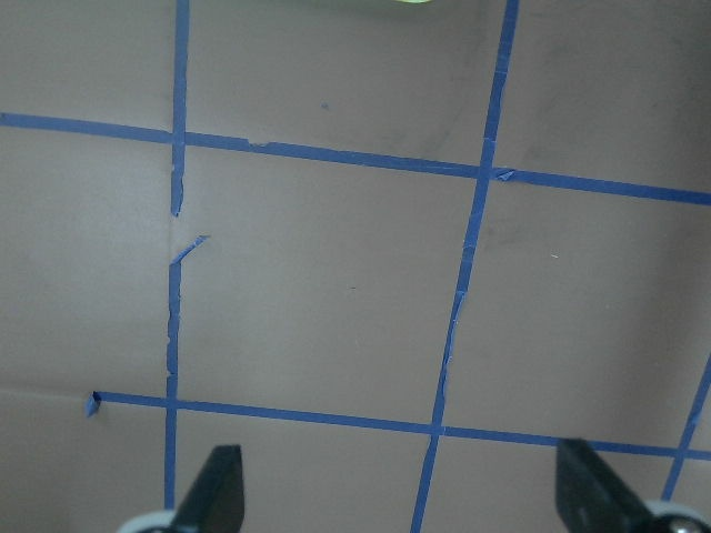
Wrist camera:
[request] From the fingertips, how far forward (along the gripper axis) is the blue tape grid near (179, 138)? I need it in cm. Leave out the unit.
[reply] 25.5
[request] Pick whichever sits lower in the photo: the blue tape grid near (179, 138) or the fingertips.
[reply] the fingertips
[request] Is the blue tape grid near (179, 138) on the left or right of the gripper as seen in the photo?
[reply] left
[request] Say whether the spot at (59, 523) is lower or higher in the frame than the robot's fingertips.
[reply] lower
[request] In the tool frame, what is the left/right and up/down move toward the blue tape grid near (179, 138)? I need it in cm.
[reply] left by 15.3, then up by 13.3
